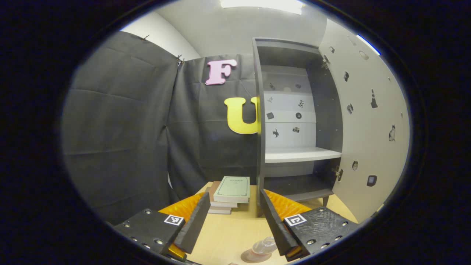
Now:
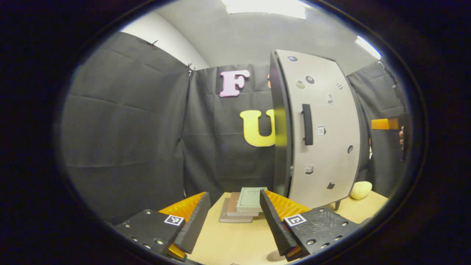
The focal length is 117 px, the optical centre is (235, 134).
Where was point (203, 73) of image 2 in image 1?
[191, 63]
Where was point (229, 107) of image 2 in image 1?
[214, 95]
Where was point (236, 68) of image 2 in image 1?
[224, 58]
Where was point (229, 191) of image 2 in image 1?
[212, 180]
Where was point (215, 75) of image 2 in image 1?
[203, 64]
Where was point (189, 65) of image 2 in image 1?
[178, 56]
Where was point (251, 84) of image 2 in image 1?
[237, 72]
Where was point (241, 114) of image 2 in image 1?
[225, 101]
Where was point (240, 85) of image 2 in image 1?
[226, 74]
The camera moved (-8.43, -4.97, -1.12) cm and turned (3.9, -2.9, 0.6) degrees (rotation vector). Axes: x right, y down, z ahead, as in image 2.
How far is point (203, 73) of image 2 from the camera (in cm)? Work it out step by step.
Match in image 1: (191, 63)
Lens distortion: too large to triangulate
Depth ≈ 110.6 cm
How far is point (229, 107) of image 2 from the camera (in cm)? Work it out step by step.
Match in image 1: (214, 95)
Lens distortion: too large to triangulate
Depth ≈ 98.9 cm
